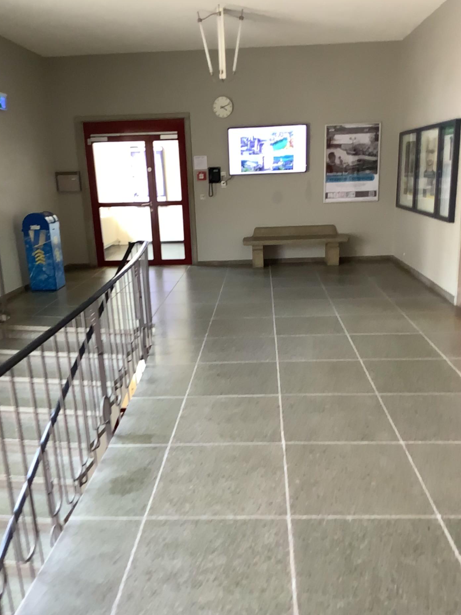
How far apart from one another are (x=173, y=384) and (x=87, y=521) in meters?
1.60

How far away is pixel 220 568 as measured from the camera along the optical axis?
2181mm

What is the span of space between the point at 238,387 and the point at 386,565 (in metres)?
1.94

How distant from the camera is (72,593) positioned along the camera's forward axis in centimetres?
208

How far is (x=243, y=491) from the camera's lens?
8.80 feet

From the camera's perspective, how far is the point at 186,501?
2.62 metres

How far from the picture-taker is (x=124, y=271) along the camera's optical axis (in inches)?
159

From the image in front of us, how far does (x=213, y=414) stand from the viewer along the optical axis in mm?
3525

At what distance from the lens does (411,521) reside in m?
2.40

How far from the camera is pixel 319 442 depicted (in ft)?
10.2

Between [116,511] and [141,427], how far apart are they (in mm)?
858

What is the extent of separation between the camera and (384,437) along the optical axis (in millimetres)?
3135

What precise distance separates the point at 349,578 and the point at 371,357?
2503mm

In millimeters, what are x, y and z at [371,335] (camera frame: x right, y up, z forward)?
(1325, -263, 4917)

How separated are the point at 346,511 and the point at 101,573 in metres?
1.13

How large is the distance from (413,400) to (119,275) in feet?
7.51

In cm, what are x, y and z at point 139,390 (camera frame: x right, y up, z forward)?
(-69, -62, 395)

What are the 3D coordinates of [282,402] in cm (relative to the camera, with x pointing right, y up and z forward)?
(36, -66, 366)
